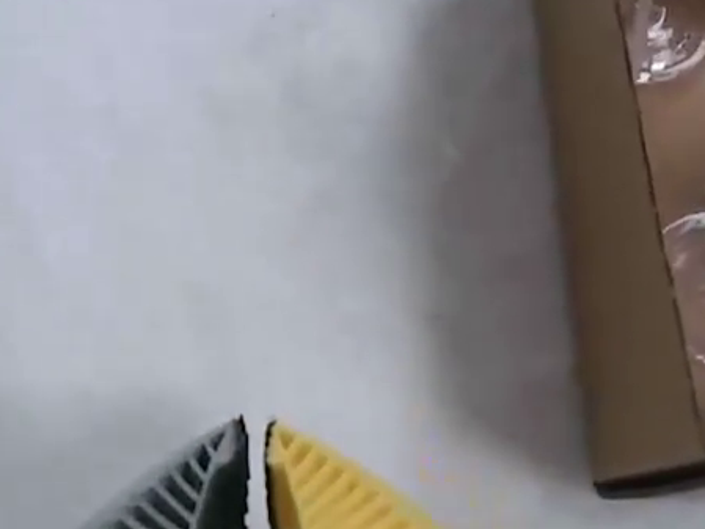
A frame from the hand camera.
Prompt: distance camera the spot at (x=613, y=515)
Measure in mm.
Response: 153 mm.

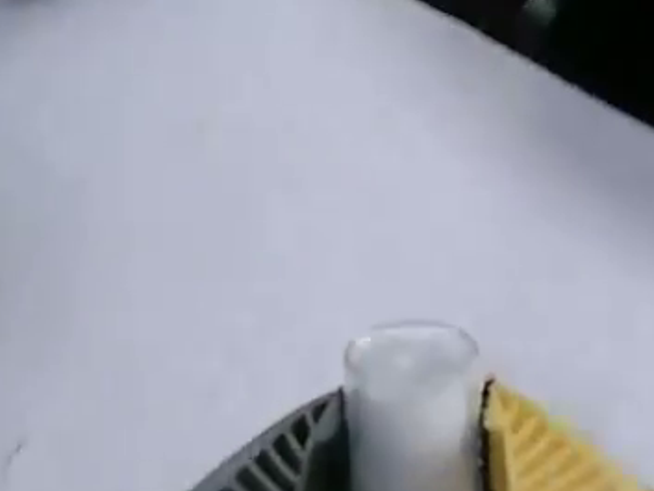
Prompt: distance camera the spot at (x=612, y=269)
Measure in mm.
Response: 478 mm.

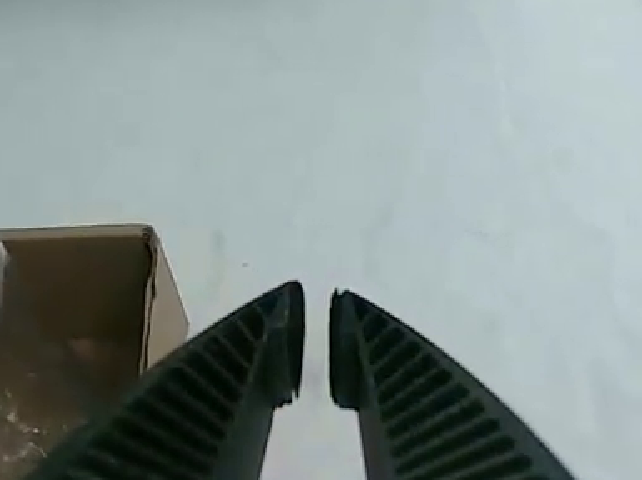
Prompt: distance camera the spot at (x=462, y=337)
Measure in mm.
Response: 246 mm.

